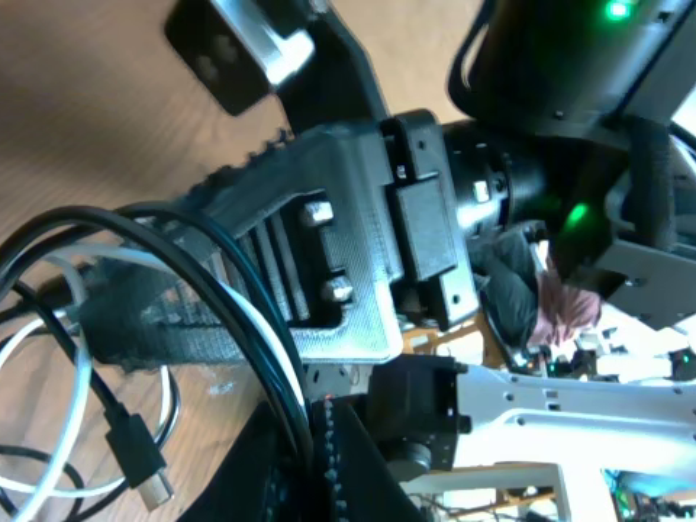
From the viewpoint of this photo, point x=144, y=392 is 32.5 centimeters away.
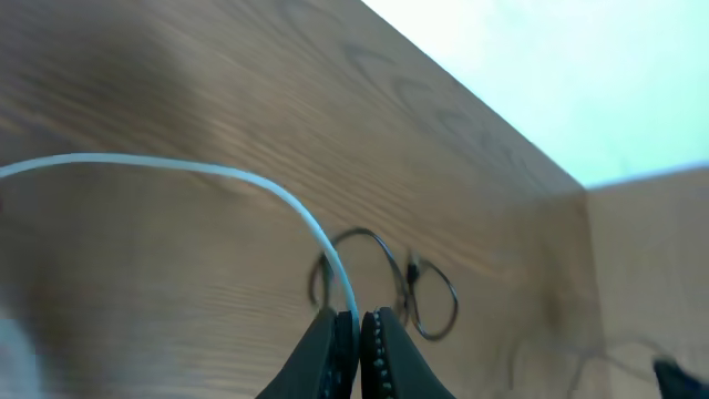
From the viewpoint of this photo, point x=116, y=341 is 25.6 centimeters away.
